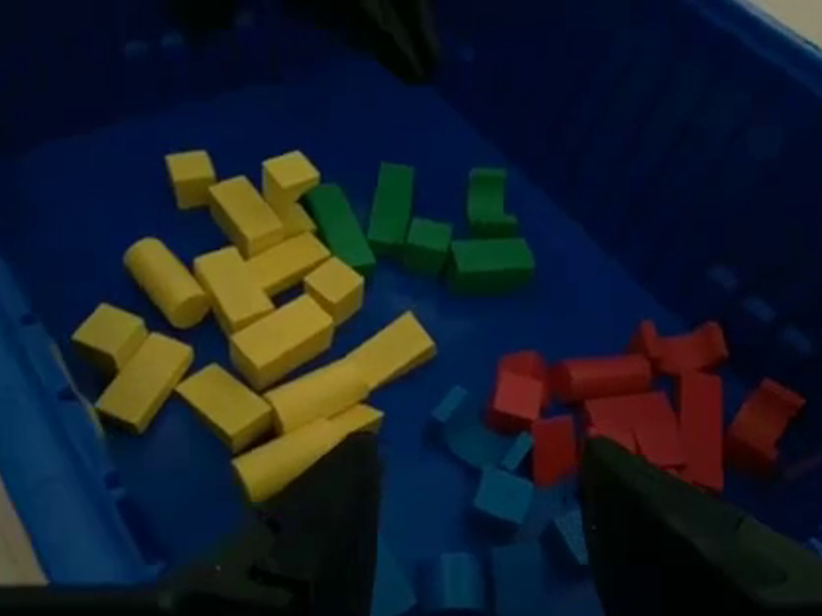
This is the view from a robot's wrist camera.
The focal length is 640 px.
Q: Report the depth value at the green block at pixel x=394, y=195. (Unit: inches)
A: About 19.7 inches
Q: Robot, is the cylinder at pixel x=162, y=274 under 28 inches from your finger tips?
A: Yes
Q: Question for the scene: gripper goes 6.6 inches ahead in its facing direction — is the green cube at pixel x=429, y=241 still beyond it?
A: Yes
